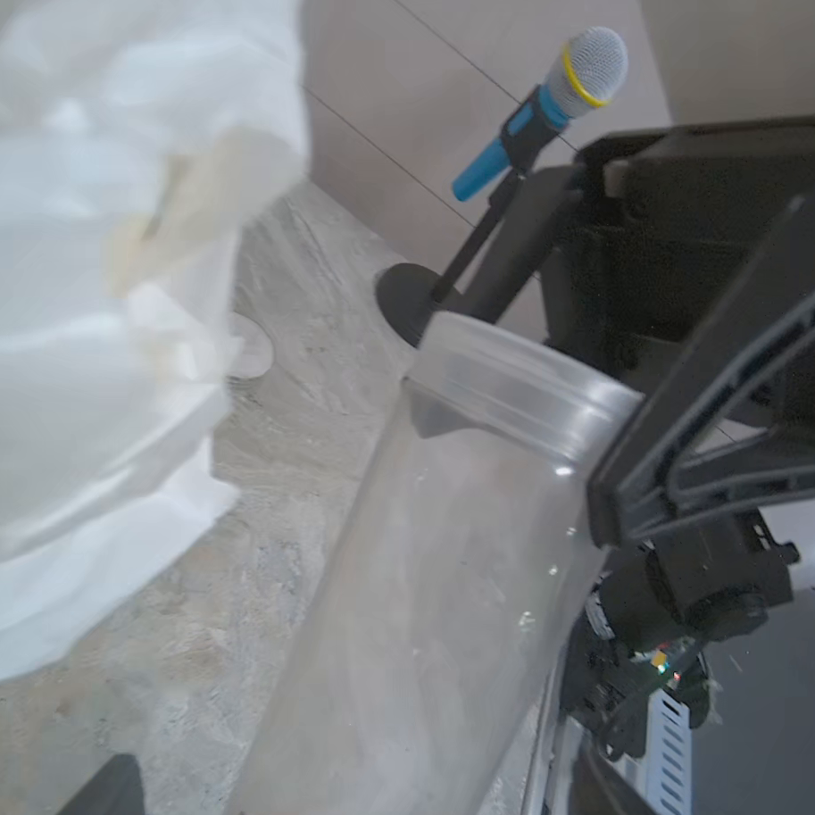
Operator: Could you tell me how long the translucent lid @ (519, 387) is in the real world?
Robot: 45 mm
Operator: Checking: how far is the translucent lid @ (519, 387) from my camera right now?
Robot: 120 mm
